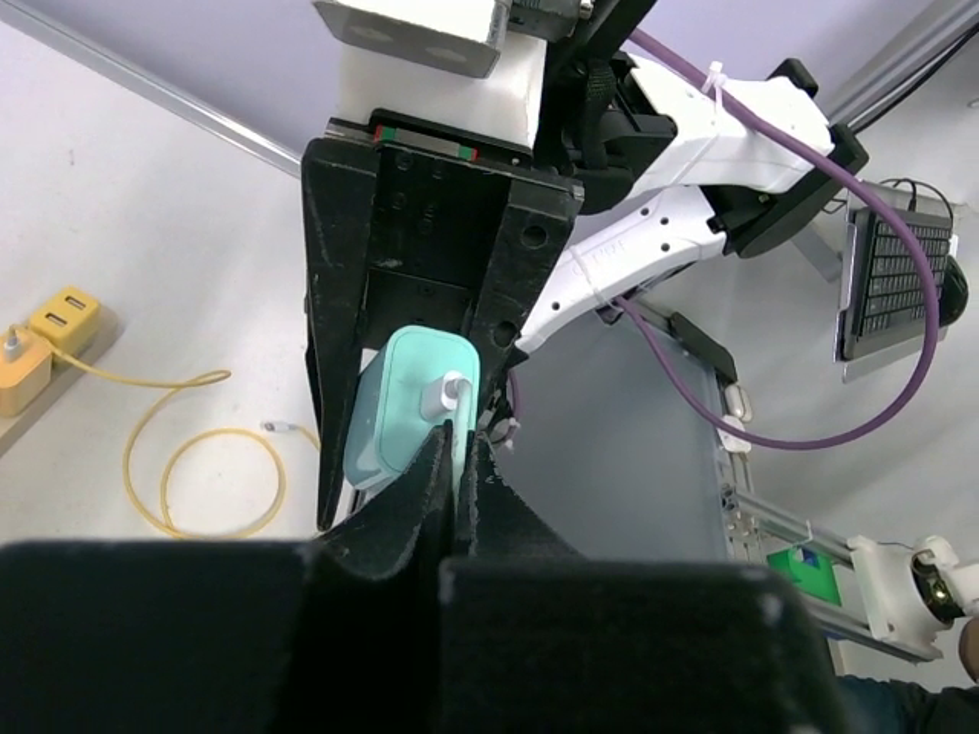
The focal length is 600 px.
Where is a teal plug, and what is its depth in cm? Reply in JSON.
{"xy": [419, 383], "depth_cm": 16.8}
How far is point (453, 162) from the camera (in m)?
0.17
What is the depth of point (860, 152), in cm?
39.7
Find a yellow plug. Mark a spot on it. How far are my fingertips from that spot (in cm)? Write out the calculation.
Where the fingertips would meet: at (463, 442), depth ~ 14.9 cm
Yellow plug: at (66, 320), depth ~ 39.9 cm
Ahead = object depth - fingertip depth = 39.9 - 14.9 = 25.0 cm
Right of the fingertips ~ -27.7 cm
Down from the fingertips ~ -5.2 cm
Straight-line distance = sqrt(ahead**2 + right**2 + down**2) = sqrt(25.0**2 + (-27.7)**2 + (-5.2)**2) = 37.7 cm
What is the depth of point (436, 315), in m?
0.22
